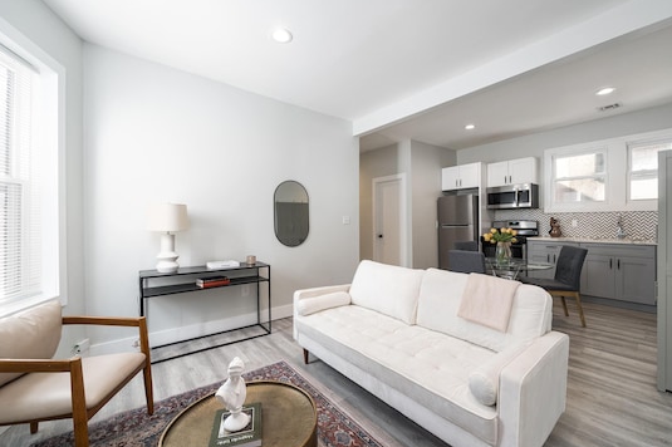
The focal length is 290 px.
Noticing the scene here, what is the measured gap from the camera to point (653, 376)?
2051 mm

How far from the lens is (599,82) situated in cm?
295

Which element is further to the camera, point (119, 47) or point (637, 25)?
point (119, 47)

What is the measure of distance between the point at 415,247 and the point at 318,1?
4.09m

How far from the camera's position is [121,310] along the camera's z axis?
9.01ft

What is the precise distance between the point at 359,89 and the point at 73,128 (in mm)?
2654

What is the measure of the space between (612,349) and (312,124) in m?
4.02

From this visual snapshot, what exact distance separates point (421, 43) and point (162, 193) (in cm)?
275

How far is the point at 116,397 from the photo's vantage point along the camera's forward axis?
209cm

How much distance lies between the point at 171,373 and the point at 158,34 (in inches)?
108

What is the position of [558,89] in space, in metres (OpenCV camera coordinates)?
(2.56, -1.53, 3.15)

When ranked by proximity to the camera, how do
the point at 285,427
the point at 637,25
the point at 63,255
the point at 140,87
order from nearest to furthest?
the point at 285,427 < the point at 637,25 < the point at 63,255 < the point at 140,87

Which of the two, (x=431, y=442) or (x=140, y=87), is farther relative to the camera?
(x=140, y=87)

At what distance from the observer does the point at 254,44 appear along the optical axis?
8.28 feet

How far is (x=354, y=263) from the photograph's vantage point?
4.39 metres

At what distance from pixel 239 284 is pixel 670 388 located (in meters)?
3.58

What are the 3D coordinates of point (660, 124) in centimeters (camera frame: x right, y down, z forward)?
(431, -131, 357)

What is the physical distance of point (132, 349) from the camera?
2.80 metres

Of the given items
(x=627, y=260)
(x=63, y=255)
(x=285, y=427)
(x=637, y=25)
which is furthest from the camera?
(x=627, y=260)

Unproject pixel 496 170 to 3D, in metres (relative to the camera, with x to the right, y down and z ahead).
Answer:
(2.93, -0.97, 5.05)

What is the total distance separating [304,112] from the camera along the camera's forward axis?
12.7ft

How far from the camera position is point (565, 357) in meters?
1.52

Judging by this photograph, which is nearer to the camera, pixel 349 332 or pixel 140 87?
pixel 349 332
